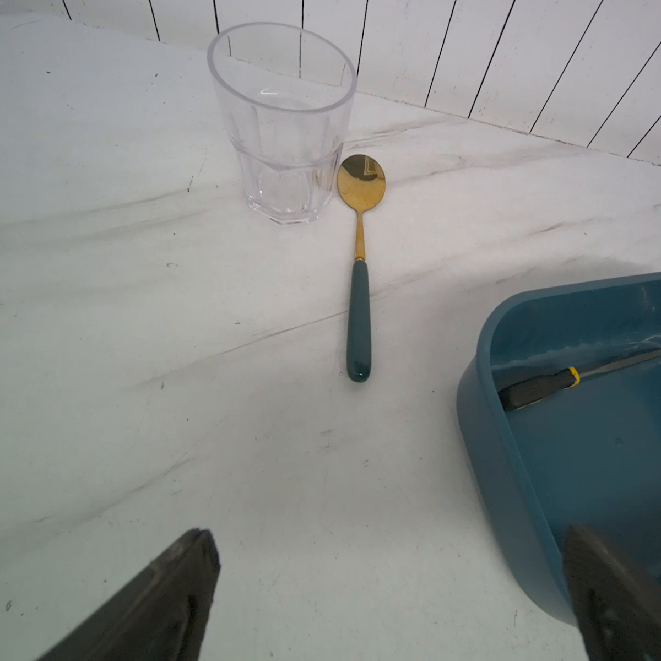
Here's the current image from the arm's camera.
Move the jaws to point at the spoon at (362, 182): how far each way?
[A] left: 0.5 inches, up: 2.2 inches
[B] left: 0.5 inches, down: 2.2 inches
Answer: [A] left: 0.5 inches, up: 2.2 inches
how far is the hand from the teal handle at (358, 322) at the finger tips
[A] 0.7 inches
[B] 6.1 inches
[C] 3.0 inches
[D] 1.5 inches
Answer: [B] 6.1 inches
Estimate how much forward motion is left before the fingertips come level with the spoon at (362, 182).
[A] 2.8 inches
[B] 5.2 inches
[C] 9.6 inches
[D] 17.9 inches
Answer: [C] 9.6 inches
